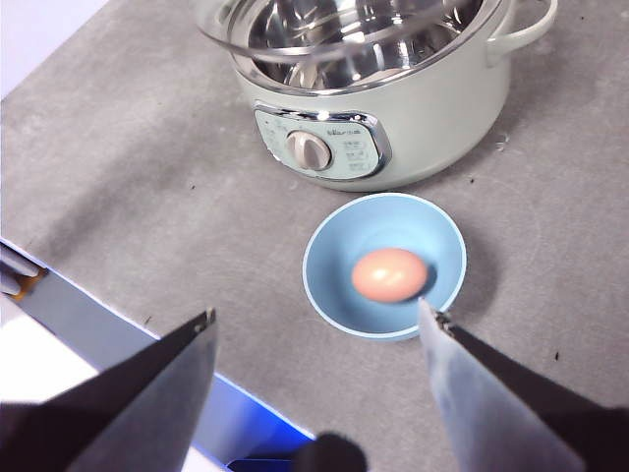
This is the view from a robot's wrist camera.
- Compute the distance along the gripper's forward axis from the finger tips to the egg seen at (389, 274). I need it in cm.
- 18.6 cm
- Would a move to the left bring the gripper in line with the blue plate seen at (380, 220)?
- no
- How far ahead, along the approach direction, is the blue plate seen at (380, 220) from the gripper fingers, in cm?
- 23.5 cm
- How much do the fingers need to go left or right to get in line with the egg seen at (389, 274), in cm?
- right 5.2 cm
